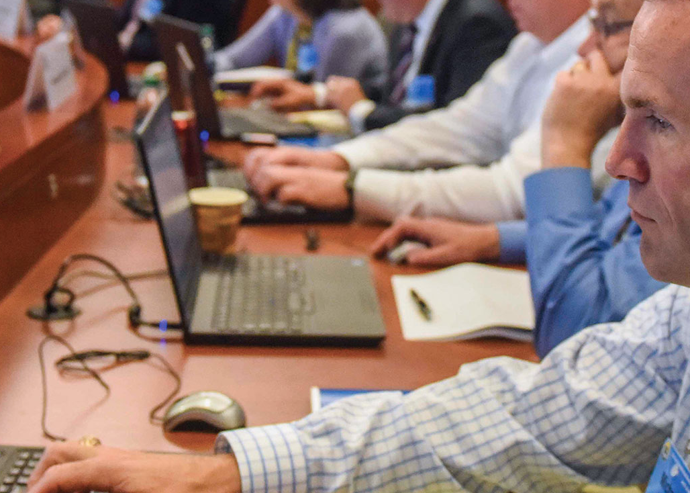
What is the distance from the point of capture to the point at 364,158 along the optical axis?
2765 mm

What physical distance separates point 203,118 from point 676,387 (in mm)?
2003

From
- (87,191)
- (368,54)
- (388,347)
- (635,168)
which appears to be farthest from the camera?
(368,54)

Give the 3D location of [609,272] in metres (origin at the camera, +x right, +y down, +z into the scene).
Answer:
(0.34, 0.03, 1.63)

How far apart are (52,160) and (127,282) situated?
1.28 ft

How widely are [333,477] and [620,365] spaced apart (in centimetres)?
31

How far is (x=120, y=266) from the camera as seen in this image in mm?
1938

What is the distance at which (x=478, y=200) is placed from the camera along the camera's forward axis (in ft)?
8.00

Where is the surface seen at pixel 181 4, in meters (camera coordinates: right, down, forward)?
(-0.66, -0.98, 4.82)

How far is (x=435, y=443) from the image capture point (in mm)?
1212

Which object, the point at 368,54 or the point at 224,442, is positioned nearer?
the point at 224,442

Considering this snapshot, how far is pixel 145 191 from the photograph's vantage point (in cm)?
239

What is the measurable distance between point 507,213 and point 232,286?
2.63ft

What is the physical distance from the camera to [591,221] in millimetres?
1753

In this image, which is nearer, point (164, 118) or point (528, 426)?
point (528, 426)

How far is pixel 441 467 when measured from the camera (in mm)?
1206

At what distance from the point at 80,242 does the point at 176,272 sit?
527mm

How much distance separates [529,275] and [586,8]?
1.00m

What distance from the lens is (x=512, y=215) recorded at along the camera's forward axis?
245cm

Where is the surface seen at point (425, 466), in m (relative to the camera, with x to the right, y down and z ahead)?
(0.08, 0.21, 1.20)

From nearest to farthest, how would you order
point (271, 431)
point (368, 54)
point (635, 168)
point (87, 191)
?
point (635, 168), point (271, 431), point (87, 191), point (368, 54)

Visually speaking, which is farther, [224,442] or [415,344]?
[415,344]

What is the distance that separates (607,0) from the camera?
190cm
